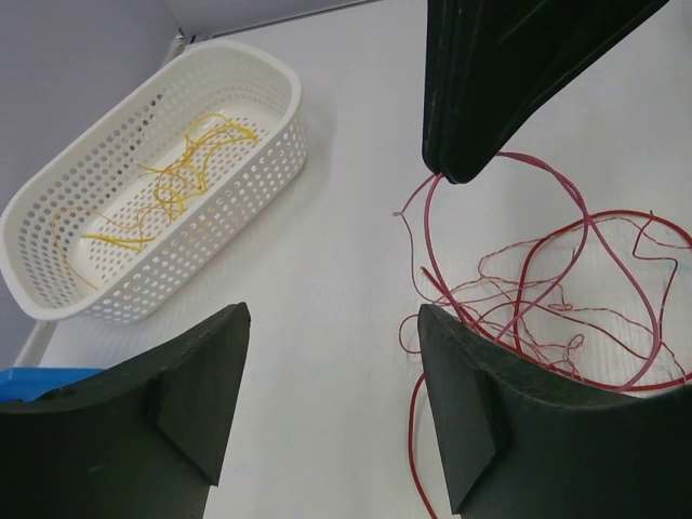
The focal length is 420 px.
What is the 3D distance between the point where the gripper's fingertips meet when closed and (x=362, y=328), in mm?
231

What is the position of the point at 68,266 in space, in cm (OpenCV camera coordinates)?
(-33.7, 0.1, 50.3)

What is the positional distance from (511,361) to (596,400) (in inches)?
1.08

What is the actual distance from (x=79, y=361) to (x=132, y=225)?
0.172 meters

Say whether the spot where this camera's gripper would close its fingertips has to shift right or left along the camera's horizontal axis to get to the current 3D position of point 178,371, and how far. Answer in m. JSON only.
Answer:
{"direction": "left", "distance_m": 0.031}

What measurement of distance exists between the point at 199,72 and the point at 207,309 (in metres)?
0.312

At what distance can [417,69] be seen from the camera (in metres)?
0.517

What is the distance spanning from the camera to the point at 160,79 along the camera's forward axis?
0.520 metres

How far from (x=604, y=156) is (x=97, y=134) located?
1.835 feet

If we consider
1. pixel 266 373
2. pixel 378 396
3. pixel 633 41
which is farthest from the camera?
pixel 633 41

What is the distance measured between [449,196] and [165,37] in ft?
2.047

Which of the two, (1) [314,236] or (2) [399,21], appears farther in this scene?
(2) [399,21]

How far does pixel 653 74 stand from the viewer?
1.356ft

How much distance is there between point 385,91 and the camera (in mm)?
514

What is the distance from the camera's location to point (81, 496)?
0.062 metres

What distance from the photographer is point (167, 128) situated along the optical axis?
556 mm

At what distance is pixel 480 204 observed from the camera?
0.401 metres

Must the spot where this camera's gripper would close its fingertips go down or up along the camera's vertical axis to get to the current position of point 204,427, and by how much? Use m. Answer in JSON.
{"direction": "down", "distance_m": 0.024}

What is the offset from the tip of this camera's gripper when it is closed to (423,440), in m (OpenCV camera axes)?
(0.062, 0.116, 0.169)

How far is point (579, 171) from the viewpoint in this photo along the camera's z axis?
15.24 inches

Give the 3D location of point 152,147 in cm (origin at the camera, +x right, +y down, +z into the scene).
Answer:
(-26.0, -15.6, 55.7)

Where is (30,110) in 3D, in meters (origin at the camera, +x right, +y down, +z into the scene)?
(-0.393, -0.191, 0.516)

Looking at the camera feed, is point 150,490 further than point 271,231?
No

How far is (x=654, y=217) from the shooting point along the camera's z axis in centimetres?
34.6

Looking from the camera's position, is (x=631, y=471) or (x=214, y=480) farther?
(x=214, y=480)

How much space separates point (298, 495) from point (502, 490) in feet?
0.970

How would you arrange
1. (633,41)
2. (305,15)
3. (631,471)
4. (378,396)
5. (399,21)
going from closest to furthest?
(631,471) → (378,396) → (633,41) → (399,21) → (305,15)
